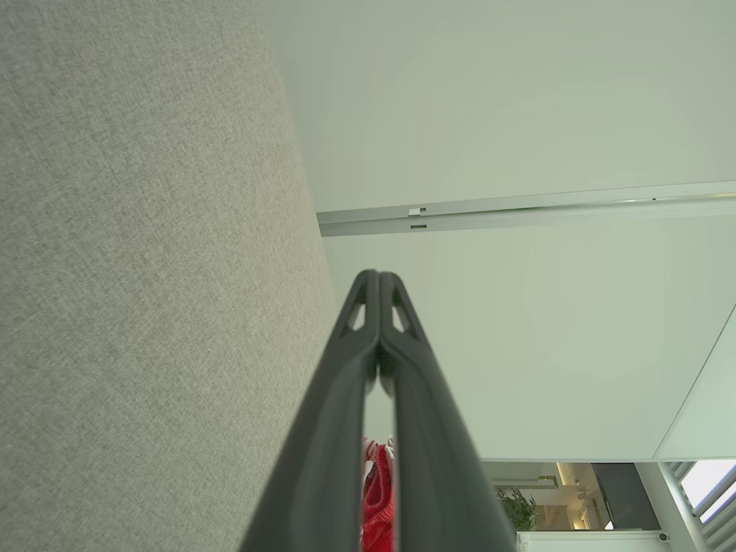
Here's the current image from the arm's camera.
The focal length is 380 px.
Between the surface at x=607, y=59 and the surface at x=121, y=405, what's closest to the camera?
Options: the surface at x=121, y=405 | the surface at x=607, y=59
the surface at x=121, y=405
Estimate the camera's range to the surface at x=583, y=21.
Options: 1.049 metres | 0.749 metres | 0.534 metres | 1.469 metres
0.534 metres
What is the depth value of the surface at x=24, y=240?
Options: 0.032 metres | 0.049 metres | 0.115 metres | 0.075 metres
0.115 metres
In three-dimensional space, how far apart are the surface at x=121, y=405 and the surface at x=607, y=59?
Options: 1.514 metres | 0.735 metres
0.735 metres
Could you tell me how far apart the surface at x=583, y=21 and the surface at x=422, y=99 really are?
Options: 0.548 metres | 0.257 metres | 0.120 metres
0.257 metres
